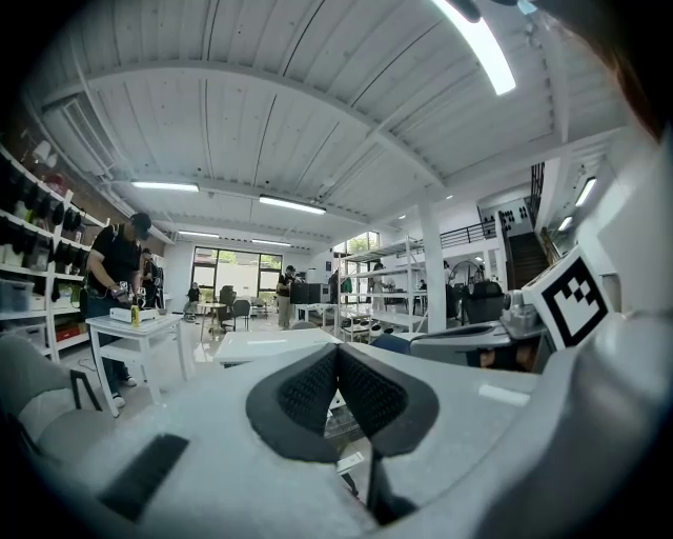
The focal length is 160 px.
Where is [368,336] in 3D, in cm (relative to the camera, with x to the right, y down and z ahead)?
(57.4, 129.0, 269.3)

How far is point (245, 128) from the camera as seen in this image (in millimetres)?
1405

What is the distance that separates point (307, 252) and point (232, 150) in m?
3.916

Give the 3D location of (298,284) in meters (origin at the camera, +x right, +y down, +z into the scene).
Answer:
(-0.871, 0.443, 3.494)

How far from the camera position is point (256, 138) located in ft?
5.180

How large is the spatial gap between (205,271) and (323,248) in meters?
3.901

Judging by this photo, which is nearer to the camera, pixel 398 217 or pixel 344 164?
pixel 344 164

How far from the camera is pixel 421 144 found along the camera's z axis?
1662 millimetres

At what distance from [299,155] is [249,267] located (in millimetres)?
3753

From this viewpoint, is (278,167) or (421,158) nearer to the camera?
(421,158)

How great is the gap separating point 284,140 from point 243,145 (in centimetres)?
58.4

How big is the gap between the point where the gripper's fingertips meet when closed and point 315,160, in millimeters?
2551

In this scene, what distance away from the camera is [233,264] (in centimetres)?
434.2

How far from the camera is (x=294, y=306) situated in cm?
371.2

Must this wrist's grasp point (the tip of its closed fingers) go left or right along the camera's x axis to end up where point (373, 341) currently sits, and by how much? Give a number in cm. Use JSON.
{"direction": "right", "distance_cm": 24.2}

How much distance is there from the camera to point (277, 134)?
1.568 metres

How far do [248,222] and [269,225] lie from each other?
60.6cm

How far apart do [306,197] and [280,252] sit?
2565 mm

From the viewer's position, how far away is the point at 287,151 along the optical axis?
1.864 metres

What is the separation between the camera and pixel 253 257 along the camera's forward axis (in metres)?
4.638

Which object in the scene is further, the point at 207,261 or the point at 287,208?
the point at 207,261

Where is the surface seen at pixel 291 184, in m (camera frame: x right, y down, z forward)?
(-0.808, -1.446, 2.619)

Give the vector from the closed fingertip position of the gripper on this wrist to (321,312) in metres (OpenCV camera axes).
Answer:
(-0.340, 0.952, 3.182)

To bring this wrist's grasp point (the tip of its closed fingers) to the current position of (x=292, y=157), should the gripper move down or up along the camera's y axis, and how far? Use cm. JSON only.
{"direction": "up", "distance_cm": 160.9}

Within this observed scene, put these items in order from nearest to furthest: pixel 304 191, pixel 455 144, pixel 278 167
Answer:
pixel 455 144, pixel 278 167, pixel 304 191

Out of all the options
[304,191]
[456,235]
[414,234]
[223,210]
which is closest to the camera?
[304,191]

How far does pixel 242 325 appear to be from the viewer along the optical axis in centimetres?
396.0
